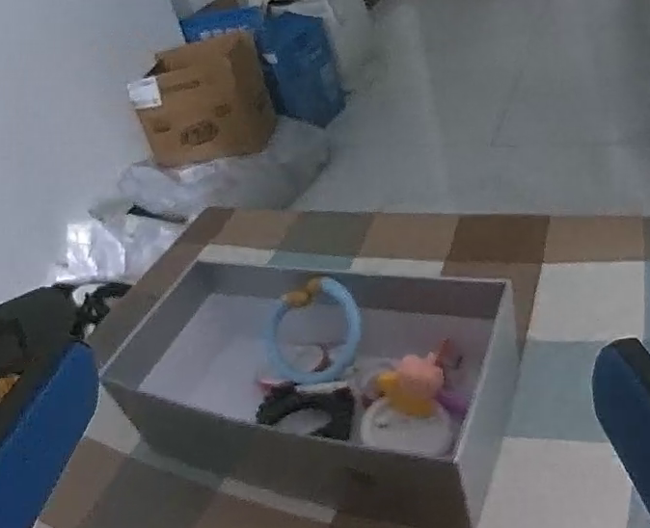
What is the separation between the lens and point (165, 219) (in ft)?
4.153

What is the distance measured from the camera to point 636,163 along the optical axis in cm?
105.8

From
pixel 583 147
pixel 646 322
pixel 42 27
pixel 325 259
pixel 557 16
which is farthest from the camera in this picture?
pixel 557 16

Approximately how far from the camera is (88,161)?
121.2 centimetres

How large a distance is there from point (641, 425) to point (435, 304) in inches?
7.84

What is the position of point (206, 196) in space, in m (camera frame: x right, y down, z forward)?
(-0.242, -0.135, 1.197)

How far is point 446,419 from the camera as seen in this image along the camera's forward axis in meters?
0.269

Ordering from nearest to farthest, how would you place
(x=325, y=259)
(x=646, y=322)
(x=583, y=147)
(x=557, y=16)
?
1. (x=646, y=322)
2. (x=325, y=259)
3. (x=583, y=147)
4. (x=557, y=16)

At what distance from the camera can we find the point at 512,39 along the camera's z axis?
5.601 ft

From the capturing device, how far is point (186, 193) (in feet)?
4.013

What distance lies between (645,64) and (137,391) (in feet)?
5.073

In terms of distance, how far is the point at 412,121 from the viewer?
4.757ft

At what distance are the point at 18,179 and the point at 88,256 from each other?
0.701 feet

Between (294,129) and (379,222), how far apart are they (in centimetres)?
96.5

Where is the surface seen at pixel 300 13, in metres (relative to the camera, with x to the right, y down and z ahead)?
(-0.069, -0.655, 1.467)

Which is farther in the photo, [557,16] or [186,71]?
[557,16]

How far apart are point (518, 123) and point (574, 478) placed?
1.202 m

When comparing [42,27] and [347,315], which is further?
[42,27]

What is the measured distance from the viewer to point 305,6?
4.784 feet

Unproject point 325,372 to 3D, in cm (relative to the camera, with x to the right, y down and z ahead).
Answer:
(0.0, 5.4, 29.5)

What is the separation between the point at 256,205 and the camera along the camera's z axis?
3.965 ft

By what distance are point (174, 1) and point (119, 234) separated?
25.78 inches

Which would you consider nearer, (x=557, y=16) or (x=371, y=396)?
(x=371, y=396)
